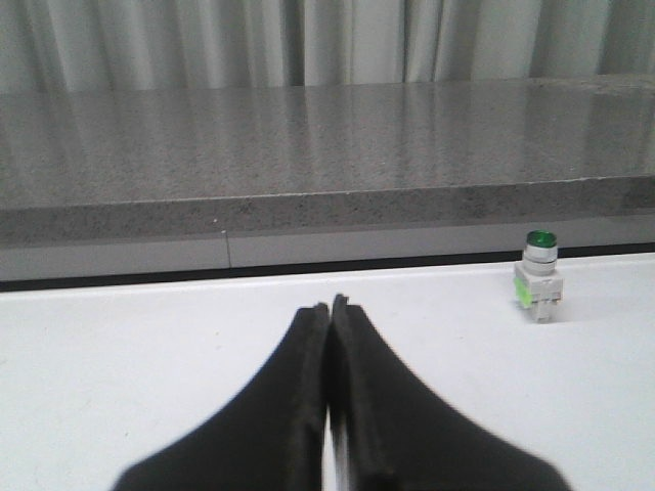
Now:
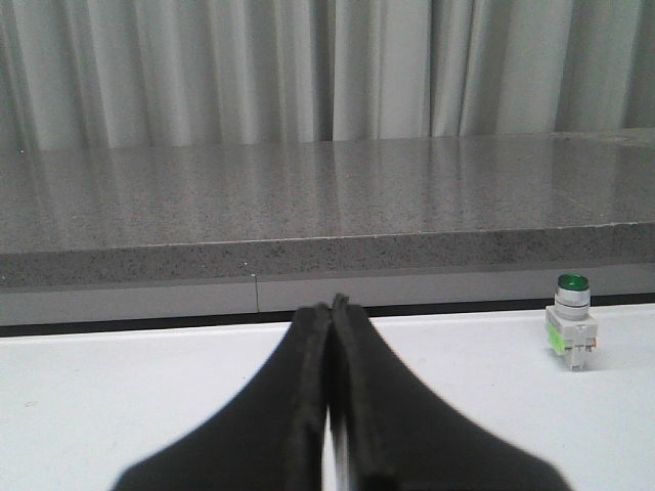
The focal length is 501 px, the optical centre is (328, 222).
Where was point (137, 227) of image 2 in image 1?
[100, 182]
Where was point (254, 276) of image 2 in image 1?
[224, 233]
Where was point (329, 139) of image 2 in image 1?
[300, 84]
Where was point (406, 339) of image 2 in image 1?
[378, 294]
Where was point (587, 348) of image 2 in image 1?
[553, 301]
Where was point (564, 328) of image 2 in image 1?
[531, 283]
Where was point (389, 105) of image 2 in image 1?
[362, 48]
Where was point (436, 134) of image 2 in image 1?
[410, 79]
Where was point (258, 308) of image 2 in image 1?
[230, 264]
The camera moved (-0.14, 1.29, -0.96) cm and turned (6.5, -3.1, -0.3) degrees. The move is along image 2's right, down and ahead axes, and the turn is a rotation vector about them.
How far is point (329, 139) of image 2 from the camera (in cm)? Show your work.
Match in image 1: (300, 84)
Lens distortion: small
Corrected for the turn = (300, 84) rotated by (-6.5, 3.1, 0.3) degrees = (328, 144)
Shift in y = 144 - 139 = 5 px, too small to triangulate
Depth by eye ~ 114.8 cm
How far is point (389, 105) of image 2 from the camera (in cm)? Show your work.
Match in image 1: (362, 48)
Lens distortion: small
Corrected for the turn = (362, 48) rotated by (-6.5, 3.1, 0.3) degrees = (389, 109)
Shift in y = 109 - 105 = 4 px, too small to triangulate
Depth by eye ~ 110.7 cm
